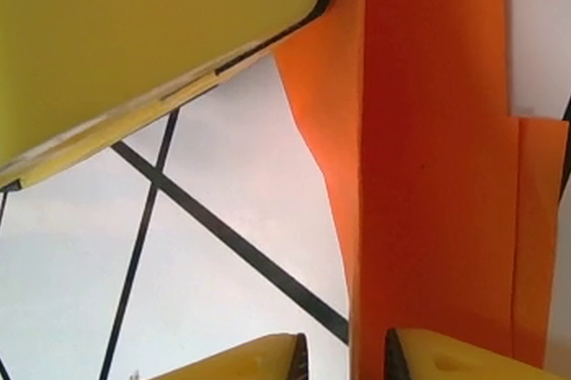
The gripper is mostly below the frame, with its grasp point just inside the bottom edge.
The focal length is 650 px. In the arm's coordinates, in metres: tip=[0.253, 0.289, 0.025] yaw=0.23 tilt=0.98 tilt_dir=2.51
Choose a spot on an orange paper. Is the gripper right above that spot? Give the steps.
Orange paper: at (393, 79)
Where the gripper would land: (383, 359)
Offset right in the image ≈ 0.002 m
Offset up in the image ≈ 0.045 m
Image right, in the arm's axes = (cos(yaw), sin(yaw)) = (cos(0.23), sin(0.23)) = (0.974, 0.228)
Image up, in the arm's axes = (-sin(yaw), cos(yaw)) = (-0.228, 0.974)
Move = offset right * image right + offset up * image up = 0.002 * (0.974, 0.228) + 0.045 * (-0.228, 0.974) = (-0.008, 0.044) m
New position = tip + move = (0.253, 0.289) + (-0.008, 0.044) = (0.245, 0.333) m
Distance to move = sqrt((-0.008)^2 + 0.044^2) = 0.045 m
Lined up (within 0.02 m)? 0.045 >= 0.02, so no
